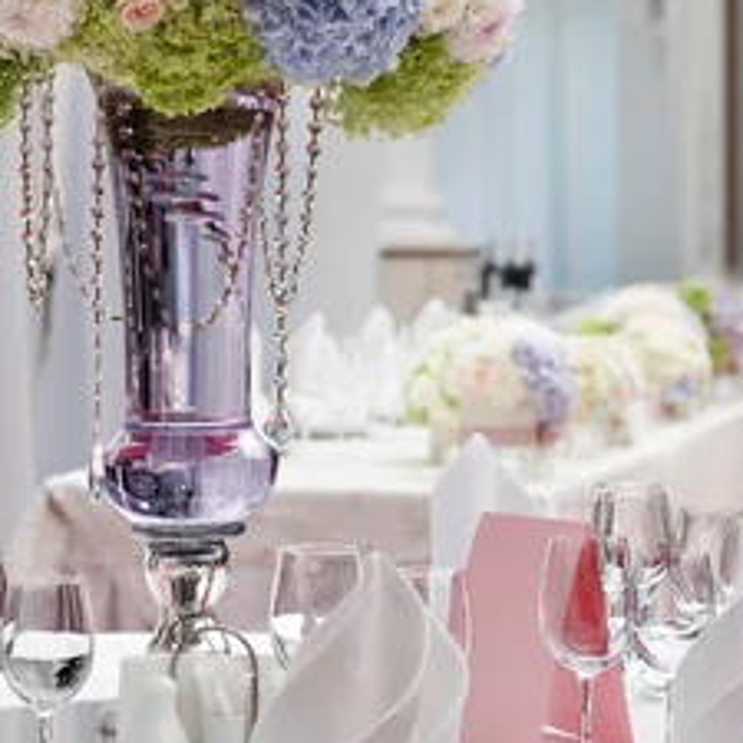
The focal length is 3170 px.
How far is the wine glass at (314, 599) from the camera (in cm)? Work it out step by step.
Endpoints: (291, 545), (291, 667)
Physical span ≈ 9.4 cm
Apparent span = 667 - 545 = 122 px
Depth = focal length * physical span / apparent span = 3170 * 9.4 / 122 = 244.2 cm
